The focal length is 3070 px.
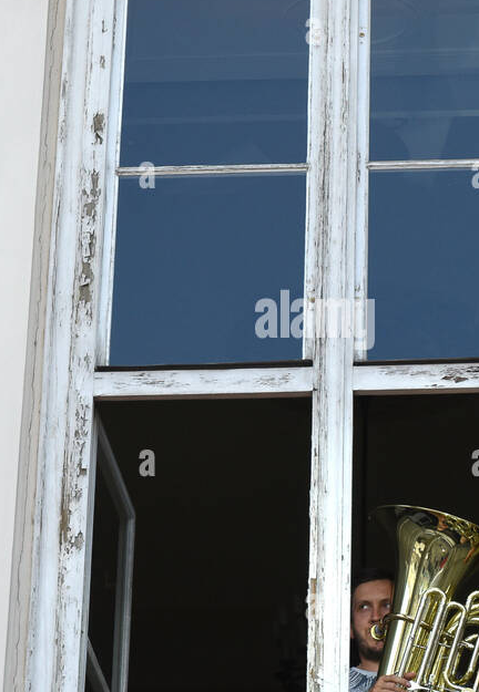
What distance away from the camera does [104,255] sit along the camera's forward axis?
7.64 m

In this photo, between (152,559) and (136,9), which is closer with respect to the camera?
(136,9)

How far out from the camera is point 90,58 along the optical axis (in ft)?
25.9

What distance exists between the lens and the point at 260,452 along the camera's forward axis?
39.7ft

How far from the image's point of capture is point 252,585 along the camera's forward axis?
13174 millimetres

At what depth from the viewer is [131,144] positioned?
7.87 meters

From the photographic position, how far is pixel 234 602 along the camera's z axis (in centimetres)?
1325

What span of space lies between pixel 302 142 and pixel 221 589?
5615mm

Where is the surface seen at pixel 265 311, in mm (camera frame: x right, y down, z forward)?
(65, -86, 7646)

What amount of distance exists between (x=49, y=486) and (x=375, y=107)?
1331mm

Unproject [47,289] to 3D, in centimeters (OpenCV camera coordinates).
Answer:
(-47, -14, 755)

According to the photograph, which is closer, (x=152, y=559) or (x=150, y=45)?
(x=150, y=45)

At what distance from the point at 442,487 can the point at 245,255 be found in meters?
3.87

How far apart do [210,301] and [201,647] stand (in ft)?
20.0

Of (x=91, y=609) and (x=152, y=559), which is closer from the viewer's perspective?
(x=91, y=609)

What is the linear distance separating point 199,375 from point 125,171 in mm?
631

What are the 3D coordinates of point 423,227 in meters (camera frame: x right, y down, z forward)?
(0.46, -0.30, 7.70)

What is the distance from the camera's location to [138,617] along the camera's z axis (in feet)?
44.1

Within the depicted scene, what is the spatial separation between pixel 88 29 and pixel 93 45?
5cm

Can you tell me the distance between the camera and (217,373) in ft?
24.6

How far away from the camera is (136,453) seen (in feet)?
35.4
